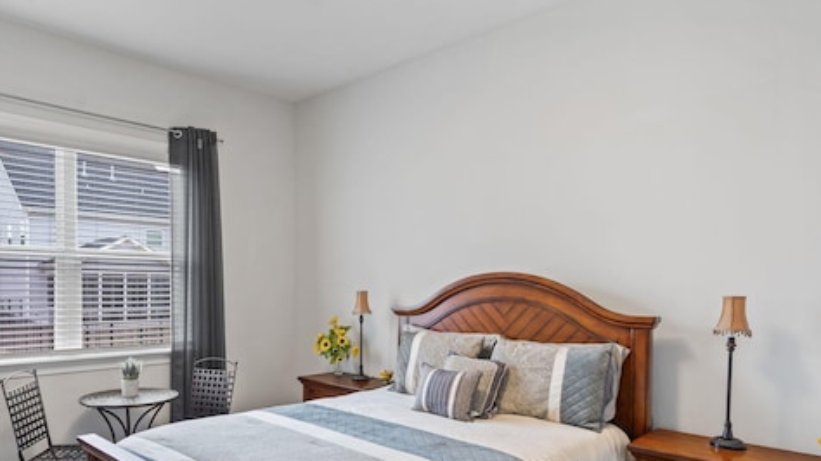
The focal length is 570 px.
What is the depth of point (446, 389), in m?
2.725
